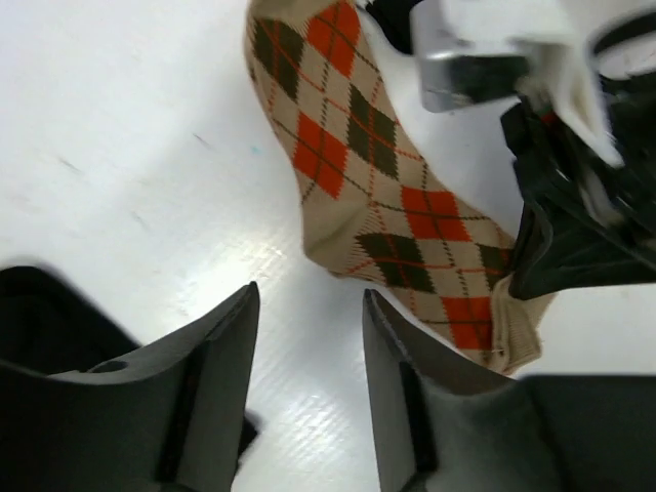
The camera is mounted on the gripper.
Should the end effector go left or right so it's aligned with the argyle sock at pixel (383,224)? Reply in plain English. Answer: That's right.
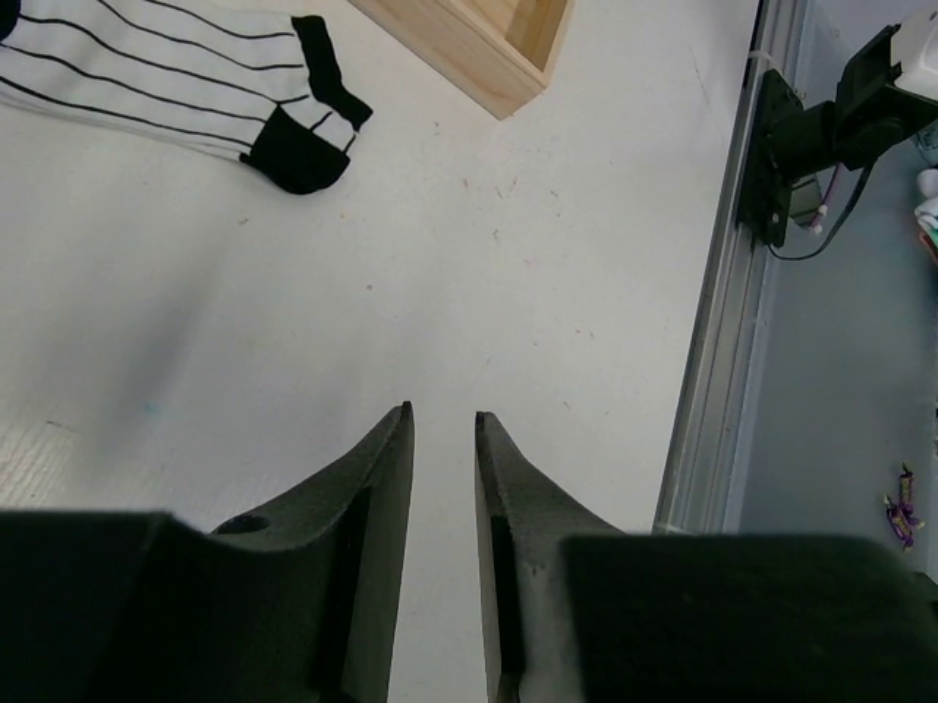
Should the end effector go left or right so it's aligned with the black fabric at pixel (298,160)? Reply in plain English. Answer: That's left.
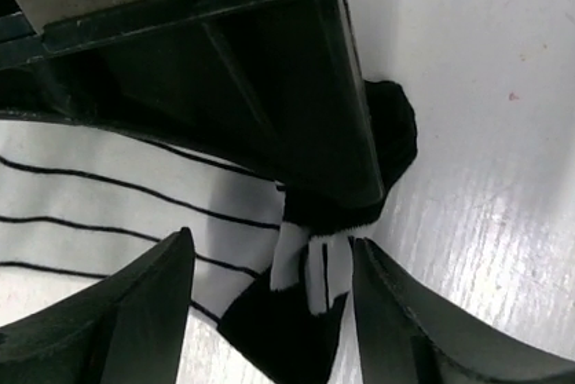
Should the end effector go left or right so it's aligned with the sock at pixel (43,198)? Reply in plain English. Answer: That's left.
